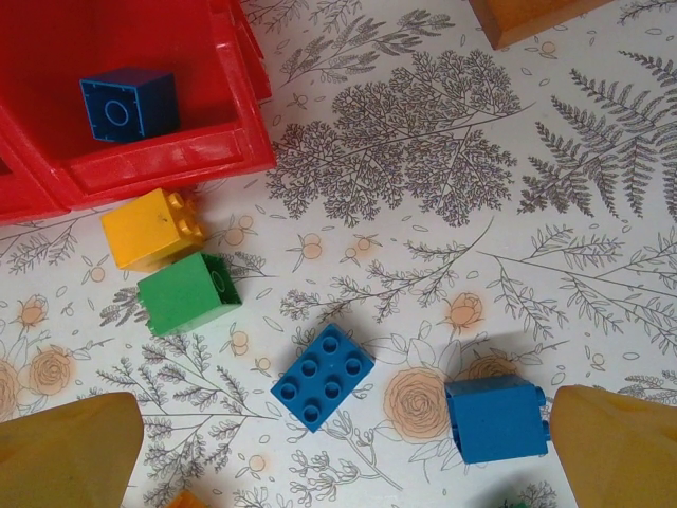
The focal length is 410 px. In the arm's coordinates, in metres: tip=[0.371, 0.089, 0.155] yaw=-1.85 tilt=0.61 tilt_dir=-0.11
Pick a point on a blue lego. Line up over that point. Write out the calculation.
Blue lego: pixel (494, 412)
Spot straight below the gripper: (372, 360)
Error right in the picture ~ 0.057 m
Error up in the picture ~ -0.023 m
Picture right, in the arm's axes = (cos(yaw), sin(yaw)) = (cos(-1.85), sin(-1.85)) = (-0.276, -0.961)
Picture up, in the arm's axes = (-sin(yaw), cos(yaw)) = (0.961, -0.276)
Move = error right * picture right + error up * picture up = 0.057 * (-0.276, -0.961) + (-0.023) * (0.961, -0.276) = (-0.038, -0.048) m
Target = tip + move = (0.371, 0.089) + (-0.038, -0.048) = (0.333, 0.041) m
Distance to move = sqrt((-0.038)**2 + (-0.048)**2) = 0.061 m
Lined up already (within 0.02 m)? 0.061 >= 0.02, so no
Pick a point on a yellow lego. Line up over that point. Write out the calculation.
Yellow lego: pixel (153, 230)
Spot straight below the gripper: (372, 360)
Error right in the picture ~ -0.114 m
Error up in the picture ~ 0.070 m
Picture right, in the arm's axes = (cos(yaw), sin(yaw)) = (cos(-1.85), sin(-1.85)) = (-0.276, -0.961)
Picture up, in the arm's axes = (-sin(yaw), cos(yaw)) = (0.961, -0.276)
Move = error right * picture right + error up * picture up = -0.114 * (-0.276, -0.961) + 0.070 * (0.961, -0.276) = (0.099, 0.090) m
Target = tip + move = (0.371, 0.089) + (0.099, 0.090) = (0.470, 0.179) m
Distance to move = sqrt(0.099**2 + 0.090**2) = 0.134 m
Lined up already (within 0.02 m)? 0.134 >= 0.02, so no
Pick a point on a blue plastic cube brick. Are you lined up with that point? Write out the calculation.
Blue plastic cube brick: pixel (332, 365)
Spot straight below the gripper: (372, 360)
Error right in the picture ~ -0.021 m
Error up in the picture ~ -0.002 m
Picture right, in the arm's axes = (cos(yaw), sin(yaw)) = (cos(-1.85), sin(-1.85)) = (-0.276, -0.961)
Picture up, in the arm's axes = (-sin(yaw), cos(yaw)) = (0.961, -0.276)
Move = error right * picture right + error up * picture up = -0.021 * (-0.276, -0.961) + (-0.002) * (0.961, -0.276) = (0.004, 0.021) m
Target = tip + move = (0.371, 0.089) + (0.004, 0.021) = (0.375, 0.110) m
Distance to move = sqrt(0.004**2 + 0.021**2) = 0.021 m
Lined up (within 0.02 m)? 0.021 >= 0.02, so no
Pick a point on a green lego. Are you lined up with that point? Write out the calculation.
Green lego: pixel (191, 291)
Spot straight below the gripper: (372, 360)
Error right in the picture ~ -0.092 m
Error up in the picture ~ 0.037 m
Picture right, in the arm's axes = (cos(yaw), sin(yaw)) = (cos(-1.85), sin(-1.85)) = (-0.276, -0.961)
Picture up, in the arm's axes = (-sin(yaw), cos(yaw)) = (0.961, -0.276)
Move = error right * picture right + error up * picture up = -0.092 * (-0.276, -0.961) + 0.037 * (0.961, -0.276) = (0.061, 0.078) m
Target = tip + move = (0.371, 0.089) + (0.061, 0.078) = (0.432, 0.167) m
Distance to move = sqrt(0.061**2 + 0.078**2) = 0.099 m
Lined up (within 0.02 m)? 0.099 >= 0.02, so no
